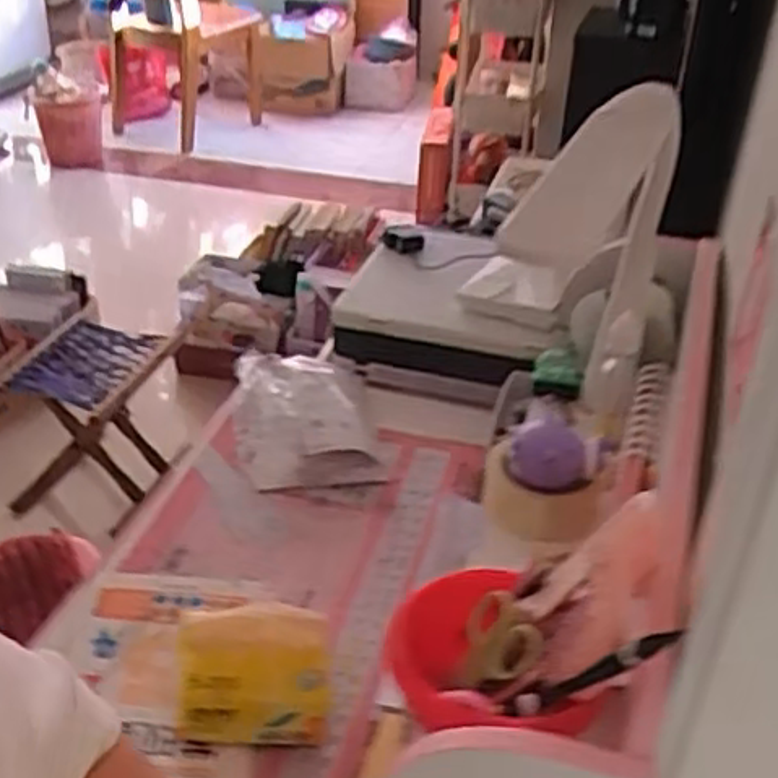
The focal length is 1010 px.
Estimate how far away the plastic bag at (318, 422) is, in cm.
121.8
